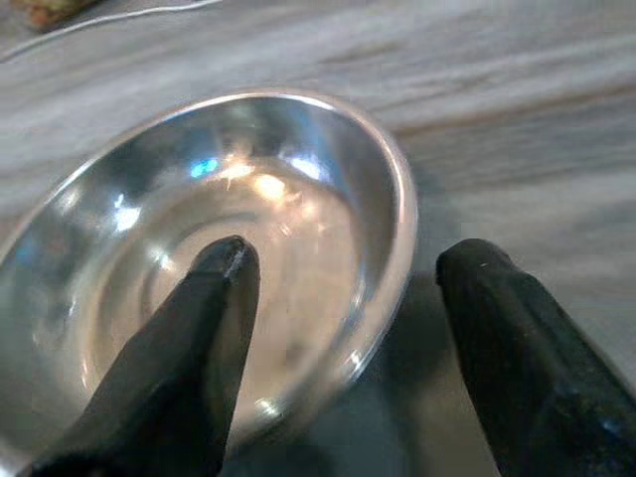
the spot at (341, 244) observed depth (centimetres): 13.4
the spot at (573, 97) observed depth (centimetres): 14.6
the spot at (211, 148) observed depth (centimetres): 18.2
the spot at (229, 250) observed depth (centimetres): 9.0
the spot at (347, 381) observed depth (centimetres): 9.3
